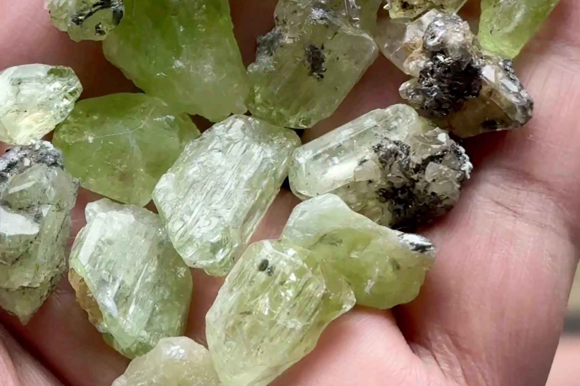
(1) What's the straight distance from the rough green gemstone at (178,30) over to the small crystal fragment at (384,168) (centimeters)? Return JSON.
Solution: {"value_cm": 3.1}
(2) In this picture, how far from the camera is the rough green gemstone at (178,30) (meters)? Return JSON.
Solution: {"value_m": 0.176}
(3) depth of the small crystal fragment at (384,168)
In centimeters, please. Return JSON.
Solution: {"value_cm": 16.8}
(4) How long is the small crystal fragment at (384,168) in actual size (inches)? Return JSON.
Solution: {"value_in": 0.8}
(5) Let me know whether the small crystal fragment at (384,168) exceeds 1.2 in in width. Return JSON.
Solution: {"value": false}
